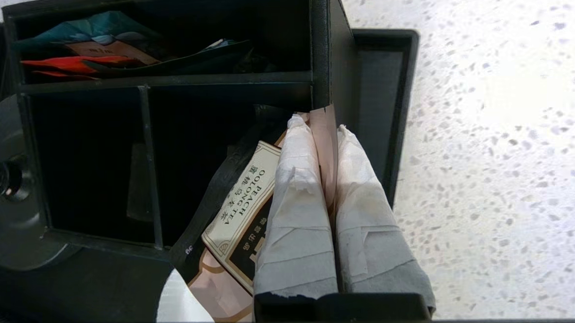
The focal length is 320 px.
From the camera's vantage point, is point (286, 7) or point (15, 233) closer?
point (286, 7)

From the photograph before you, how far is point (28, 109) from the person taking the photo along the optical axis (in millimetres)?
165

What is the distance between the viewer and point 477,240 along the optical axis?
0.160 meters

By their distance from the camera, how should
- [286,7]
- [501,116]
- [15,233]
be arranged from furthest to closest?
[15,233], [501,116], [286,7]

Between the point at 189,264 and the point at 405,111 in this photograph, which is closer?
the point at 189,264

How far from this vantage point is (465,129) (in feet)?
0.543

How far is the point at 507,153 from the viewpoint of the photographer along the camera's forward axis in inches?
6.20

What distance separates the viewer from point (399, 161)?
17.6 centimetres

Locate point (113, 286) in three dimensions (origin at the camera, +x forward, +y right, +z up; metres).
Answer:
(0.236, -0.128, -0.092)

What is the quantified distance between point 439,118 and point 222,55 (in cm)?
11.8

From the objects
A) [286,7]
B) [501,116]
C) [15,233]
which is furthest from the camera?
[15,233]

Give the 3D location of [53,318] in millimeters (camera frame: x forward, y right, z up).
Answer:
(253, -184, -124)

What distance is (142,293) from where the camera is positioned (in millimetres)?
227

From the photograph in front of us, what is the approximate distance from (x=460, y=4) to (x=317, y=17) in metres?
0.111

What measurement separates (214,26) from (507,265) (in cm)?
18.4

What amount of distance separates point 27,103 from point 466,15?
237 millimetres

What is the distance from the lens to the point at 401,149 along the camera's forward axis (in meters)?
0.175

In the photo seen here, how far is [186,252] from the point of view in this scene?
0.138 m

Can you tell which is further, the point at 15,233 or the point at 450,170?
the point at 15,233

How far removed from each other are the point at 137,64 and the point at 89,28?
24 millimetres

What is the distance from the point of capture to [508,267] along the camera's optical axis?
15.4 cm

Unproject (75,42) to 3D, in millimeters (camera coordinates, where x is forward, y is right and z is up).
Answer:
(152, -101, 57)

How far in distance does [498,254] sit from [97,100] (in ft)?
0.720
